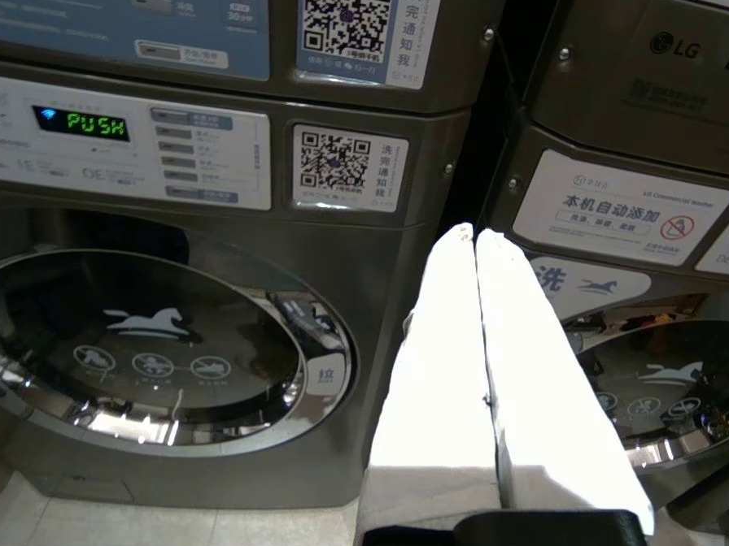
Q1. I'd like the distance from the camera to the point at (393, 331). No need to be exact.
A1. 0.69 m.

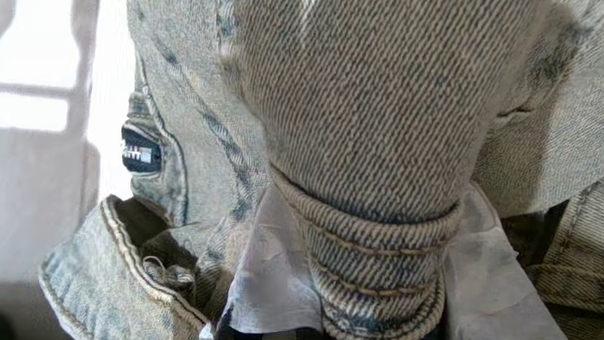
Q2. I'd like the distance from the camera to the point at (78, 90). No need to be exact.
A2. 0.62 m.

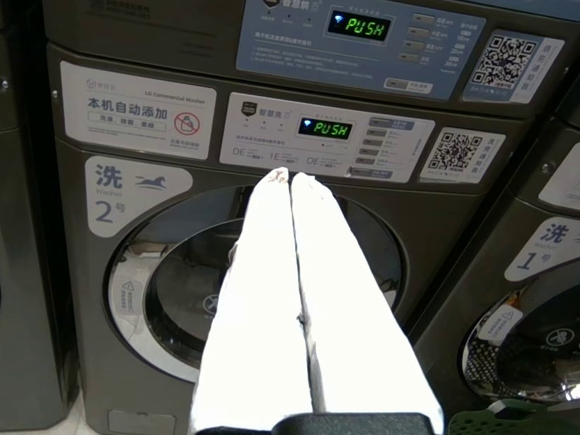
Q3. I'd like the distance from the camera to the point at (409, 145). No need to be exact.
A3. 0.64 m.

